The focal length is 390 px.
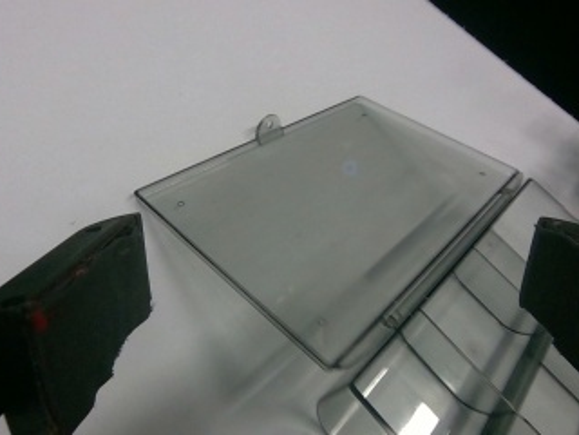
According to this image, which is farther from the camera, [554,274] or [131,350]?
[131,350]

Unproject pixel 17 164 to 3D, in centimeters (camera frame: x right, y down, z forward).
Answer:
(-12.7, -2.5, 18.5)

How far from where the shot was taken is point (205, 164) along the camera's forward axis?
22.0cm

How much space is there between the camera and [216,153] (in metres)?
0.226

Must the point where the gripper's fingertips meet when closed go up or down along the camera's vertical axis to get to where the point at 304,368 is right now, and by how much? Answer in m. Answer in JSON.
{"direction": "down", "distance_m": 0.059}

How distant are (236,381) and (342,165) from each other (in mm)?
147

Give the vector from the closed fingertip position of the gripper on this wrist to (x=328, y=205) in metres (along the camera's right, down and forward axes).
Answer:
(0.011, -0.014, 0.117)

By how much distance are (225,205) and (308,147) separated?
2.95 inches

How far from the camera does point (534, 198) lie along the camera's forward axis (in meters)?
0.302

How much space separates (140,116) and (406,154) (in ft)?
0.583

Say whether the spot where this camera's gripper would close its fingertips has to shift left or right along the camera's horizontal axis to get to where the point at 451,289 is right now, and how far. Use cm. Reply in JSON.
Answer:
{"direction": "right", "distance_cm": 8.0}

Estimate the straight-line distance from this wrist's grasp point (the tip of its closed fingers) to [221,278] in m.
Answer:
0.086

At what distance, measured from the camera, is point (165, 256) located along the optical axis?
0.182 m

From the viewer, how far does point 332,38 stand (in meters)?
0.339

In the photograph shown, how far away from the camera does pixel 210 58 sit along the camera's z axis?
0.272 meters

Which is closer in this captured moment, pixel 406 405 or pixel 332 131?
pixel 406 405

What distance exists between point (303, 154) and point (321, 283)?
8.8 cm

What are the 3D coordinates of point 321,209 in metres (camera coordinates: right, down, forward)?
(0.018, -0.005, 0.227)

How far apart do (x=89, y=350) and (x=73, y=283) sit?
0.52 inches

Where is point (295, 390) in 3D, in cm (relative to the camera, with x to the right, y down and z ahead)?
(0.3, 7.3, 16.6)

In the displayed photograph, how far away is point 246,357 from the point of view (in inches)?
6.61

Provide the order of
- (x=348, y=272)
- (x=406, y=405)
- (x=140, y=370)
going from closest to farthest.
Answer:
(x=140, y=370) → (x=406, y=405) → (x=348, y=272)

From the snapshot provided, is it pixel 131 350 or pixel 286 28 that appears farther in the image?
pixel 286 28

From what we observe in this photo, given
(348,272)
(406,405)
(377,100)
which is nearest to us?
(406,405)

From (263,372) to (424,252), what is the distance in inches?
4.78

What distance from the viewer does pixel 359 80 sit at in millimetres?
315

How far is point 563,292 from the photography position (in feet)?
0.257
